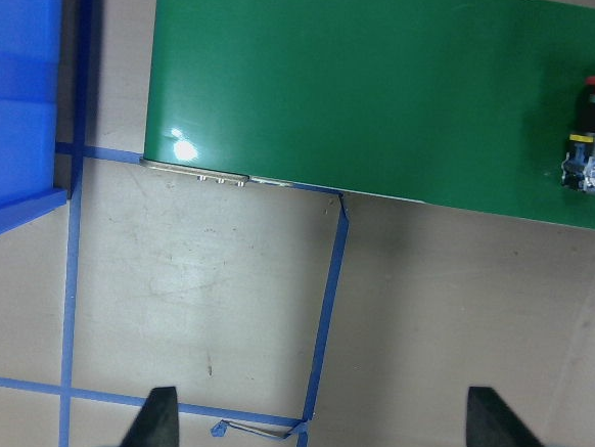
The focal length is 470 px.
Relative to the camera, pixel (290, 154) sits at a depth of 13.4 inches.
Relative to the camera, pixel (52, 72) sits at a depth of 14.8 inches.
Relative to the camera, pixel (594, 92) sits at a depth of 13.1 inches.
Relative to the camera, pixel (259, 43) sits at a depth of 12.8 inches.
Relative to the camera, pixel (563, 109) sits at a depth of 13.2 inches.
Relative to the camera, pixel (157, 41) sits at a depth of 12.7 inches.
